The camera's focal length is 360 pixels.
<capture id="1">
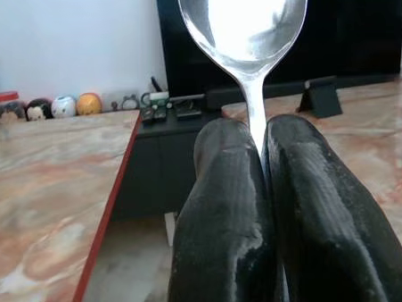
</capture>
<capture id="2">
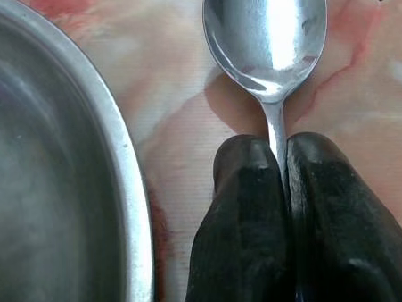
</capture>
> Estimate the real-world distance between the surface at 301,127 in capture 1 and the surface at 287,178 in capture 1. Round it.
0.02 m.
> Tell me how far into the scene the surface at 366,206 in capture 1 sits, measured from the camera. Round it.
0.06 m.
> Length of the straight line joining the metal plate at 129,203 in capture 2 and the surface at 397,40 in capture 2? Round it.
0.11 m.
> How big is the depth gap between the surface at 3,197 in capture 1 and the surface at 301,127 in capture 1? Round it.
0.46 m.
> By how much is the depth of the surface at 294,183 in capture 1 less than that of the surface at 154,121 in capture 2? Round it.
0.05 m.
